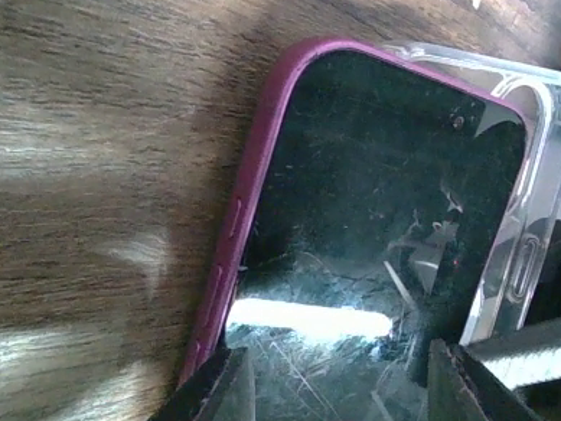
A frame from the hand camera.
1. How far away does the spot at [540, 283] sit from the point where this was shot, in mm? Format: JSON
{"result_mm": 180}
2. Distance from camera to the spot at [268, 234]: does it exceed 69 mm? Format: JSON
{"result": true}
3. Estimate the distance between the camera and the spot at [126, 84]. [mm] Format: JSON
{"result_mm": 80}
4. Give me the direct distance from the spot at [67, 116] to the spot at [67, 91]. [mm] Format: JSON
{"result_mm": 3}
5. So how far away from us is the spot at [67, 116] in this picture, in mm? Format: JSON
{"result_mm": 76}
